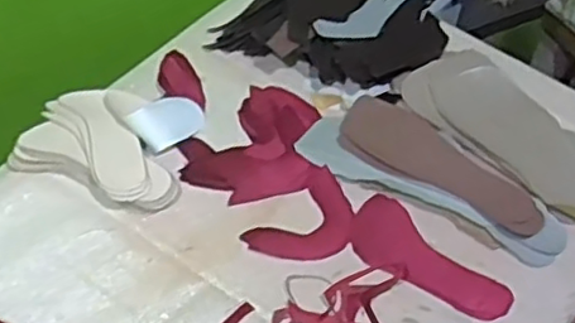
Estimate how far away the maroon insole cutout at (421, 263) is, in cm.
83.7
